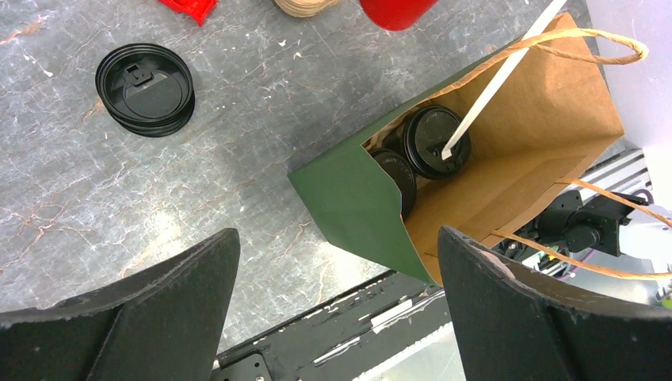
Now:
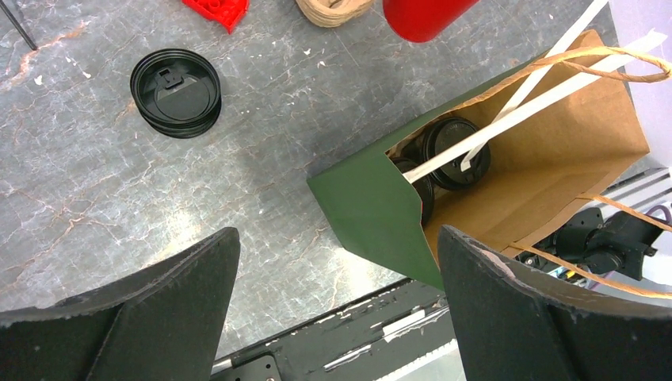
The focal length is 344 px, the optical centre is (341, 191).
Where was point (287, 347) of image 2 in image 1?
[275, 344]
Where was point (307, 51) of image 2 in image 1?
[282, 43]
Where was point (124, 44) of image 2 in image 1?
[87, 40]
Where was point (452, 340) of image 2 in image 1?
[441, 328]
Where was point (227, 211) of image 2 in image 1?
[207, 210]
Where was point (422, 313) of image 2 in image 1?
[410, 302]
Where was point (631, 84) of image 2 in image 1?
[605, 67]
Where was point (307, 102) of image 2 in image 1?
[285, 95]
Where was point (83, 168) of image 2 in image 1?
[51, 172]
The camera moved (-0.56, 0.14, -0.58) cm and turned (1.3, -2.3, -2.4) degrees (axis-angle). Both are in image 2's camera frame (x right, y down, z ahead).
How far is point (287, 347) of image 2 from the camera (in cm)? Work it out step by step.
Same point in image 1: (275, 344)
Lens distortion: small
With the camera's turn undone = (275, 344) rotated by (-1.3, 2.3, 2.4) degrees = (282, 350)
Parallax in x = 282 - 287 = -5 px, too small to triangulate
Estimated depth: about 45.6 cm
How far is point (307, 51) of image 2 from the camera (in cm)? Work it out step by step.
Same point in image 1: (282, 43)
Lens distortion: small
With the camera's turn undone = (282, 43) rotated by (-1.3, 2.3, 2.4) degrees = (303, 51)
Parallax in x = 303 - 307 = -4 px, too small to triangulate
Estimated depth: about 47.3 cm
